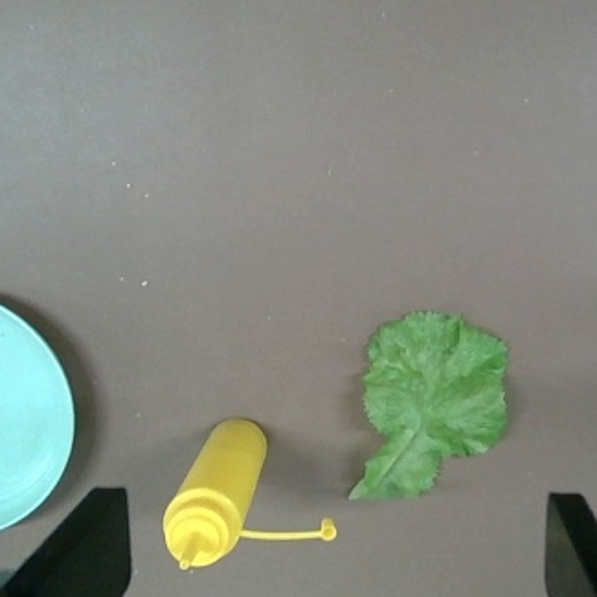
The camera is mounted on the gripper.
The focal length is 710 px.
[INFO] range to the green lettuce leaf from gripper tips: 15.7 in
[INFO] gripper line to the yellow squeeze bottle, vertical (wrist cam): down: 5.0 in
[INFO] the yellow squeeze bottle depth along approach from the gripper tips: 9.7 in
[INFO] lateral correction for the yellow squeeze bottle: left
